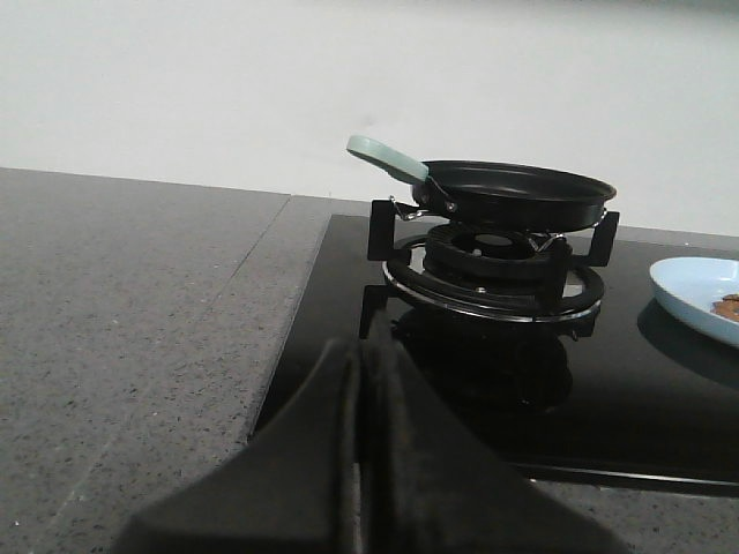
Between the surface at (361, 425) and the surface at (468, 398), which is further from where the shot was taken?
surface at (468, 398)
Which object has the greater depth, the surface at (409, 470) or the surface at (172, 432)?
surface at (172, 432)
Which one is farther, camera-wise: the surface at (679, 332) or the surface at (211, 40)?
surface at (211, 40)
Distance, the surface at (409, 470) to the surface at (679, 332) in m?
0.399
